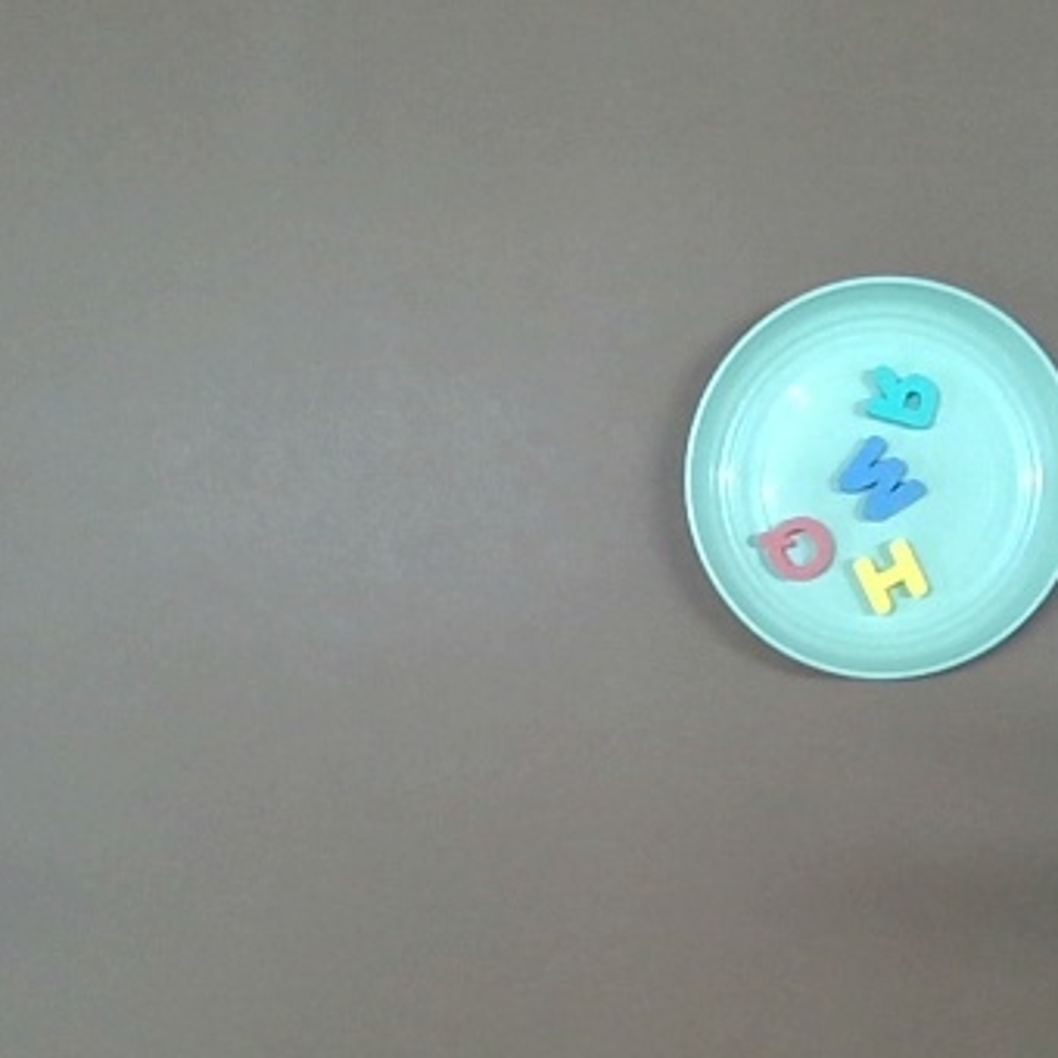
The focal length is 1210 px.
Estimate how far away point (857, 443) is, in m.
0.62
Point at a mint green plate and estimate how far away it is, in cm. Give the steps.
Pixel: (919, 365)
Edge pixels: (885, 278), (885, 676)
Span in the image = 676 − 278 = 398 px
Actual span ≈ 19.9 cm
Distance = focal length × actual span ÷ span in the image = 1210 × 19.9 ÷ 398 = 60.5 cm
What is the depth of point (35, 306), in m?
0.63
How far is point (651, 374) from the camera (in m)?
0.63
